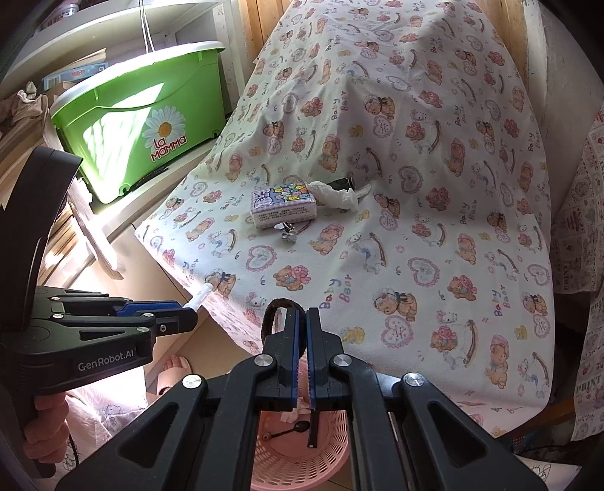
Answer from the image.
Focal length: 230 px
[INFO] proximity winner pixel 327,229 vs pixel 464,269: Pixel 464,269
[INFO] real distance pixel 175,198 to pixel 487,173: 477mm
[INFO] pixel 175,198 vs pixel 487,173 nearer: Pixel 487,173
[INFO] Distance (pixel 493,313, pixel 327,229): 199mm
